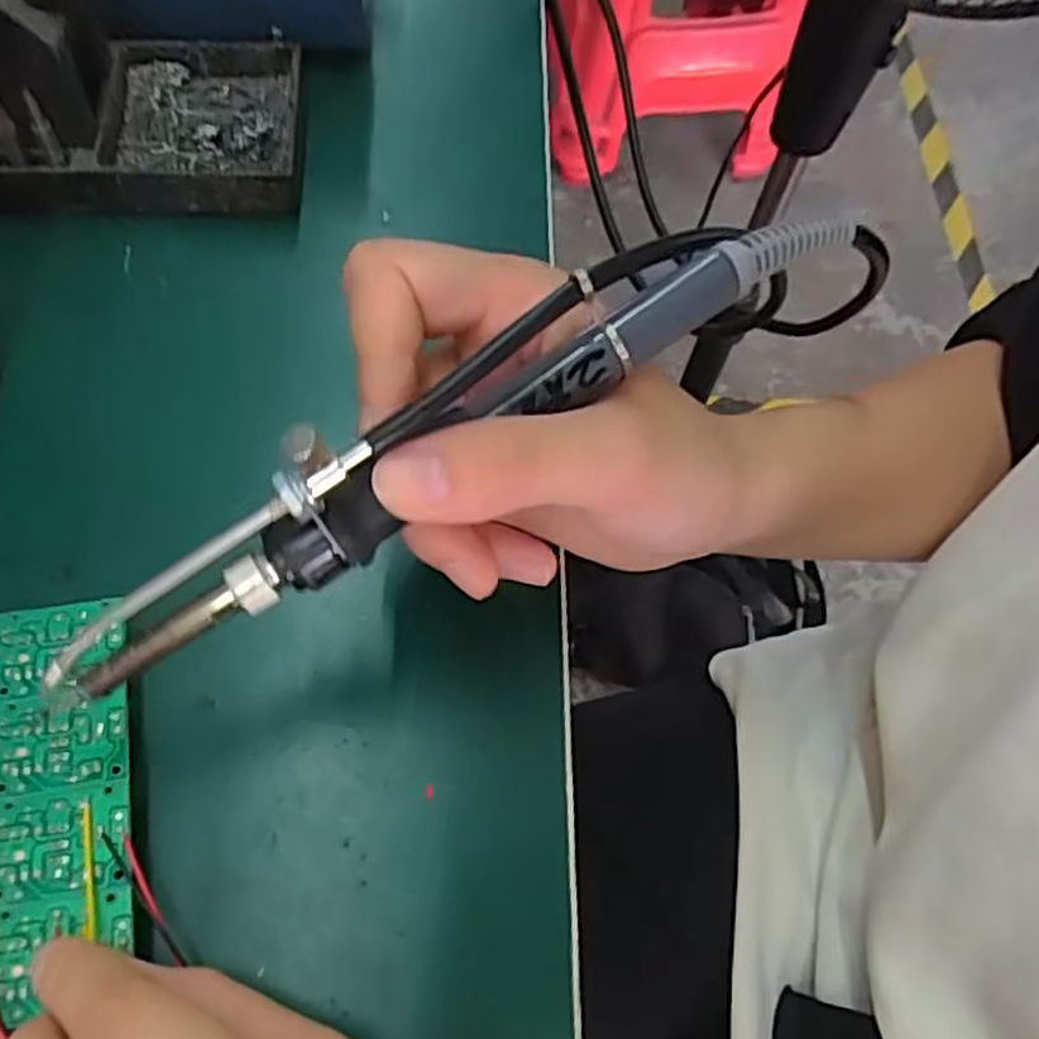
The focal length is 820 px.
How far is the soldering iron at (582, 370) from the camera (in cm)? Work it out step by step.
Opposite edges: (41, 688), (881, 242)
Real size across the view ≈ 20.9 cm
Size in the image = √((881 − 41)² + (688 − 242)²) = 951 px
Distance from the camera = focal length × real size / size in the image = 820 × 20.9 / 951 = 18.0 cm
